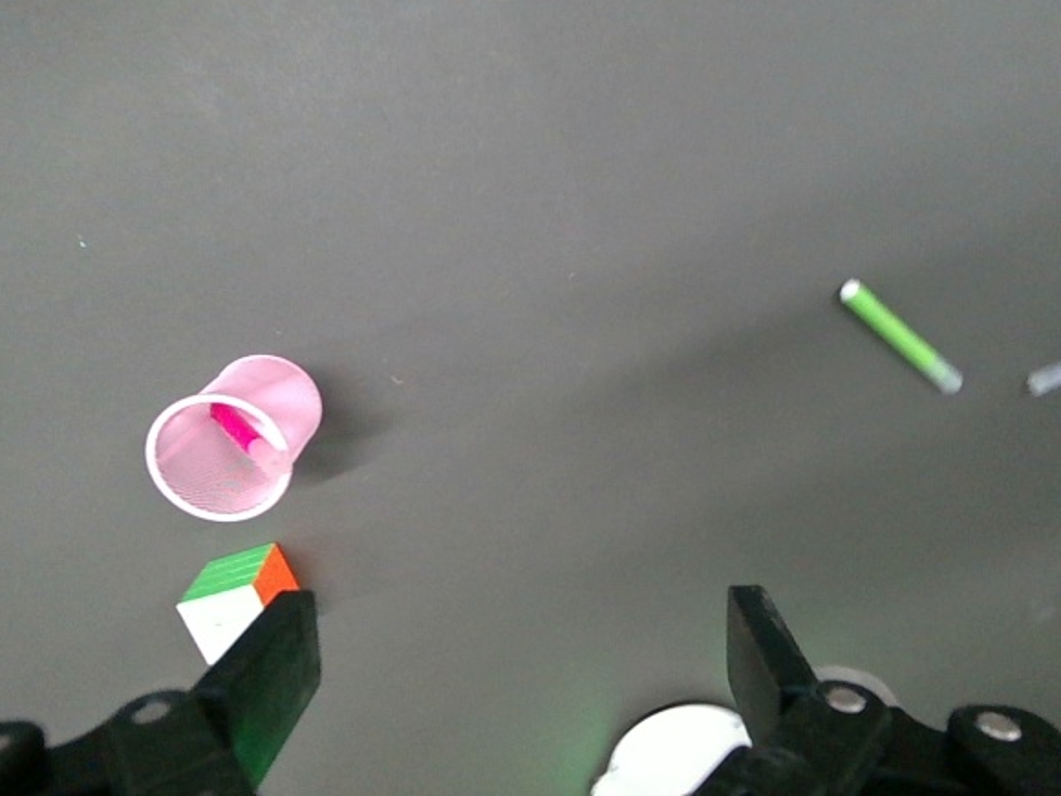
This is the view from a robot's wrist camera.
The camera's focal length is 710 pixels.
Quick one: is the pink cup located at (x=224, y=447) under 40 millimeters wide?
no
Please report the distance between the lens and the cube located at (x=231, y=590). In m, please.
0.534 meters
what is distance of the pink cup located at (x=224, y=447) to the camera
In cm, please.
51.5 centimeters
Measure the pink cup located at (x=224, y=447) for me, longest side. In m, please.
0.125 meters
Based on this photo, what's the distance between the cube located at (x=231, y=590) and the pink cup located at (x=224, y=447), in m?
0.112 meters
